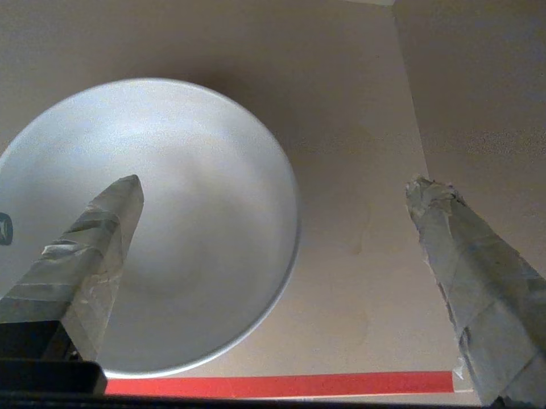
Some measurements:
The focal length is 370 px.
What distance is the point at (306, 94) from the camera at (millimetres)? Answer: 245 millimetres.
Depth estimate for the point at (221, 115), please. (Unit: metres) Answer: 0.163 metres.
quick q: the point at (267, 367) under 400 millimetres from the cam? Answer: Yes.
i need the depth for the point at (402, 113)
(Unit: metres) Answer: 0.252 metres.
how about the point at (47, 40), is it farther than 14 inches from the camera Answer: No.
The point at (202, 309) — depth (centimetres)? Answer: 15.8 centimetres.
